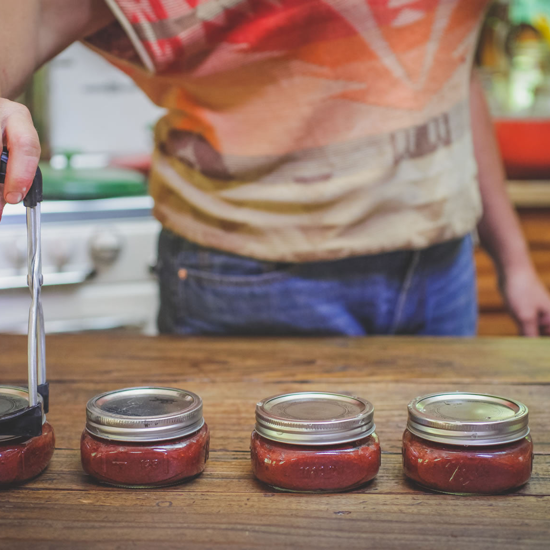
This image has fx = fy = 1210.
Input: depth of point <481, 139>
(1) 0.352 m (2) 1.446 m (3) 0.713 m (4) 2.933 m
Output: 2
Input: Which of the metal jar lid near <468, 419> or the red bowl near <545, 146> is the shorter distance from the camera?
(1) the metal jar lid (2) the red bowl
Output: 1
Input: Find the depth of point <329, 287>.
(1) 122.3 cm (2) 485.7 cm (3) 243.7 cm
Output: 1
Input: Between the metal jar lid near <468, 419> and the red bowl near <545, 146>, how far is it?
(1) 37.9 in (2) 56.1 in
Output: 2
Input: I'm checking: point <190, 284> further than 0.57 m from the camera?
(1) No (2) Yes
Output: 2
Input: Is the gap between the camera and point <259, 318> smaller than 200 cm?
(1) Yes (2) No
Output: 1
